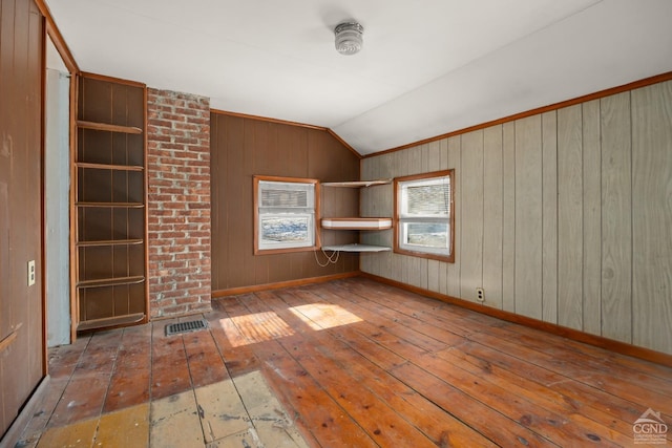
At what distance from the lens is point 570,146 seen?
278 centimetres

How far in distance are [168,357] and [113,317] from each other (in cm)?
113

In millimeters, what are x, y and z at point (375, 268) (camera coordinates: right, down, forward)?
(665, 745, 5105)

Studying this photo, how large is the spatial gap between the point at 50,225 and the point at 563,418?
4072 millimetres

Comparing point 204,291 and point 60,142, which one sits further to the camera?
point 204,291

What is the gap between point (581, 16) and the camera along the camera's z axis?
2039 millimetres

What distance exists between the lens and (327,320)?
327 centimetres

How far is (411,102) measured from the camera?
11.7 feet

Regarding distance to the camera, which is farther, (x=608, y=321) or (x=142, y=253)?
(x=142, y=253)

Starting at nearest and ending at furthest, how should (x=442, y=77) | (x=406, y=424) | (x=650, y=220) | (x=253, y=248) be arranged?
(x=406, y=424)
(x=650, y=220)
(x=442, y=77)
(x=253, y=248)

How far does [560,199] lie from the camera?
2859 millimetres

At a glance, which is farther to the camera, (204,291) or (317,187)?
(317,187)

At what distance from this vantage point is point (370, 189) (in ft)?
17.0

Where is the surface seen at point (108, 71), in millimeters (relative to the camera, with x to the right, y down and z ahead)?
(-2221, -1487, 2951)

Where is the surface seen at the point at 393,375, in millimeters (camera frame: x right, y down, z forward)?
(415, 1096, 2189)

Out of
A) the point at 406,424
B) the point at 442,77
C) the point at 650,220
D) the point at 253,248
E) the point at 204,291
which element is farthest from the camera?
the point at 253,248

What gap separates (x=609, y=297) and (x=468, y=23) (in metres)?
2.51

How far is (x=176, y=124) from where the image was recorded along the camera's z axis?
3426mm

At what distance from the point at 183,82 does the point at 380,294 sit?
11.6 feet

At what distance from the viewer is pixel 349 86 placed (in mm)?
3303

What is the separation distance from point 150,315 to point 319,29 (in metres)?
3.24

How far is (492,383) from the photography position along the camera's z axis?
2072 mm

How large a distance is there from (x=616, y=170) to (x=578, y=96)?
74 centimetres
